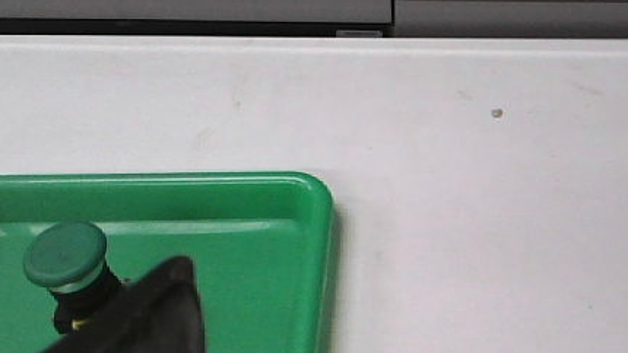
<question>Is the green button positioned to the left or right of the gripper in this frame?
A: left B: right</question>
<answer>A</answer>
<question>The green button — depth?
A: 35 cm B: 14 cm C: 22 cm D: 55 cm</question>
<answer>A</answer>
